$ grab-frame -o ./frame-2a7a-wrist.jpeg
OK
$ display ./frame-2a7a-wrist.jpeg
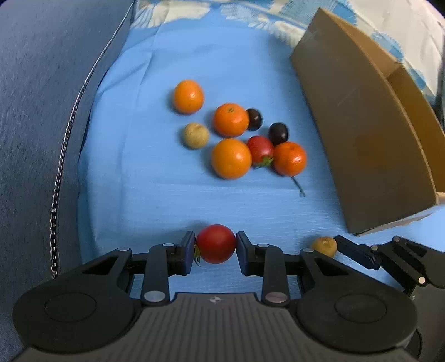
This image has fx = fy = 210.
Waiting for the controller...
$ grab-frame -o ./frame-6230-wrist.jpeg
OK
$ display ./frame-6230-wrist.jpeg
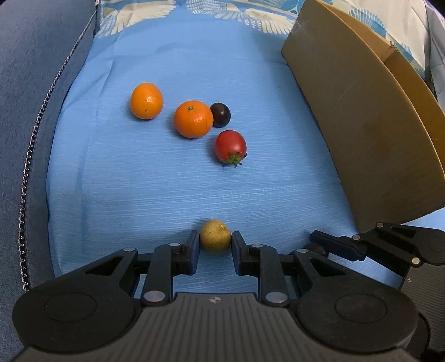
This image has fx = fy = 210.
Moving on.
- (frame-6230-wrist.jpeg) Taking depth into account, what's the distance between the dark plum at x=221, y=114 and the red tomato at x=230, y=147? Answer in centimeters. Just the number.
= 4.5
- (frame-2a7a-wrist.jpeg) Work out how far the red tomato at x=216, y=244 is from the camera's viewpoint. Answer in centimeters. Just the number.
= 14.3
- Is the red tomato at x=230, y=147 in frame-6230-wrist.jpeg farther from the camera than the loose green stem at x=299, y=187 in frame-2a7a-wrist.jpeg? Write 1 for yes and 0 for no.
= 0
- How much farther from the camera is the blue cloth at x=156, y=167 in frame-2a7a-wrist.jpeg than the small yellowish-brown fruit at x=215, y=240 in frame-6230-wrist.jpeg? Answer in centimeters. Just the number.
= 5.2
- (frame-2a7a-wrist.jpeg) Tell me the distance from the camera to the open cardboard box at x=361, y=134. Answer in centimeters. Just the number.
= 20.6
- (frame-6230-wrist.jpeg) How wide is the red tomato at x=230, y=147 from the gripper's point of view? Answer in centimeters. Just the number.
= 3.2
